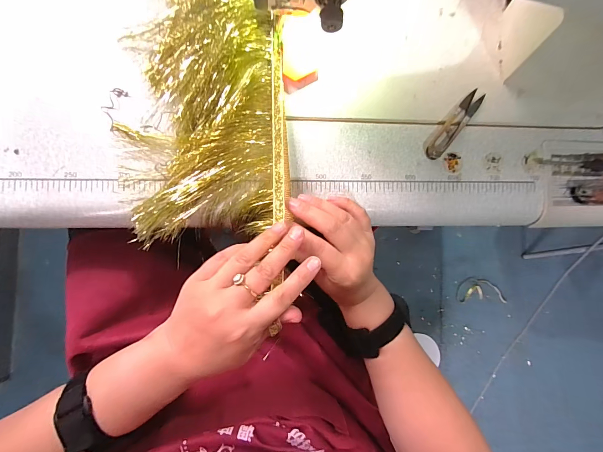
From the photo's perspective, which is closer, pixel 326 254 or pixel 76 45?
pixel 326 254

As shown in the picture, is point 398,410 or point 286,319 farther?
point 398,410

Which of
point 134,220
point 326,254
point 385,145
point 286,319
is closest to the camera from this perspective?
point 286,319

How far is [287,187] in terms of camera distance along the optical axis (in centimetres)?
31.4

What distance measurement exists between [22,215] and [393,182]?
0.381m

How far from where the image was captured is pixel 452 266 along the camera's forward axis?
105.0 cm

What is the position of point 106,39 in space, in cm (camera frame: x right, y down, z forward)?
(-23.1, -22.1, 37.1)

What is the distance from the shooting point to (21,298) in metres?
0.904

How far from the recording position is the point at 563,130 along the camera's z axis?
0.367 m

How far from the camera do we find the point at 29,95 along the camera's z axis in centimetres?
31.3

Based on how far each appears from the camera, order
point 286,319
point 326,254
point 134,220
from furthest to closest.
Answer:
point 134,220, point 326,254, point 286,319

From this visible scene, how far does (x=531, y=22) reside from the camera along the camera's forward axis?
0.304 m

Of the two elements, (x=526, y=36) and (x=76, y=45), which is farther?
(x=76, y=45)

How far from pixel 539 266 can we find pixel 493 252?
0.150 metres

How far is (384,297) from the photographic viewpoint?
0.348 metres

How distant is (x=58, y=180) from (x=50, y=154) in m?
0.027

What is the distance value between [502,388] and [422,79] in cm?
124.2

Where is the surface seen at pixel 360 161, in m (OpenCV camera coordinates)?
(0.065, -0.071, 0.345)

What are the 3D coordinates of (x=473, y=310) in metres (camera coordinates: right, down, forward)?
(0.579, 0.284, 1.055)

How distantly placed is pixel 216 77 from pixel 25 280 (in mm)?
980

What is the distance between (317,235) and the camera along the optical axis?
297mm

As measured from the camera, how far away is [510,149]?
14.32 inches

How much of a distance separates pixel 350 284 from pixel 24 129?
35.4 centimetres
